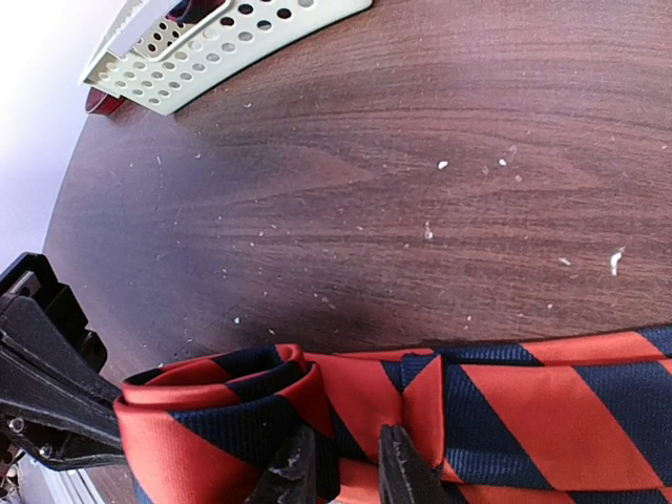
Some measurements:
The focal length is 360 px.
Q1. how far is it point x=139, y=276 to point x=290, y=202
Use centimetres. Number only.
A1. 13.9

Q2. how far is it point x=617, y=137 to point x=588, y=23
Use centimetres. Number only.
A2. 5.5

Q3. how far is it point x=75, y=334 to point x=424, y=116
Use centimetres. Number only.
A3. 18.8

